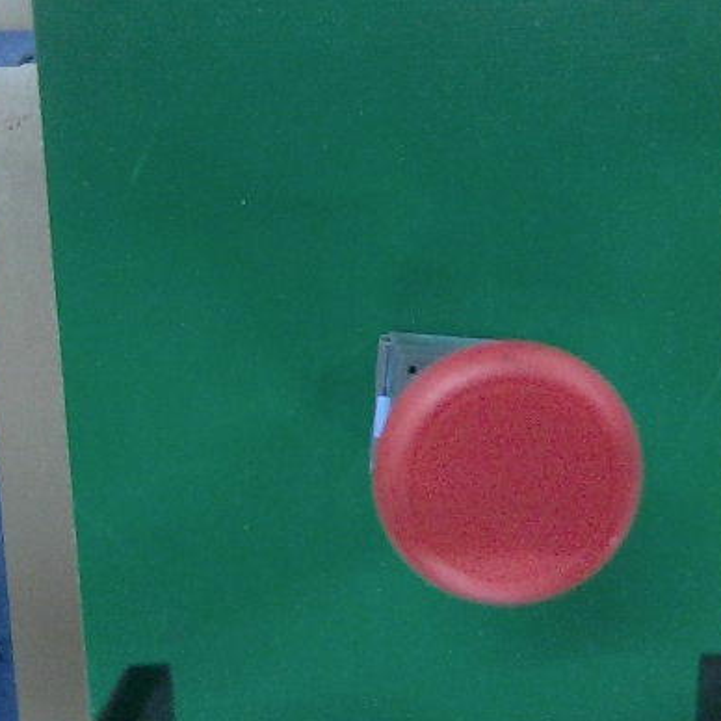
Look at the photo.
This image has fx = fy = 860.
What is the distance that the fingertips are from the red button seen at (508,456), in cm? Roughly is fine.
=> 6
